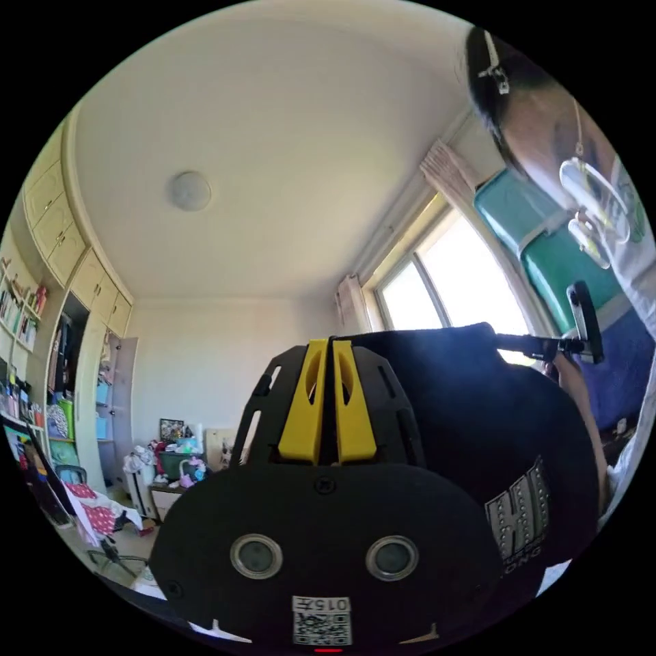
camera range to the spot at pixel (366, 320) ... 2.64 meters
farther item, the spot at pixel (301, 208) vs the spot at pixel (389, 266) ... The spot at pixel (389, 266)
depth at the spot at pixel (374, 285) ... 2.88 meters
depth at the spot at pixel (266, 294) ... 3.06 meters
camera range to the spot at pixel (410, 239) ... 2.08 meters
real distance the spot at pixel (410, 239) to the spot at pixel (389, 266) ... 0.52 meters
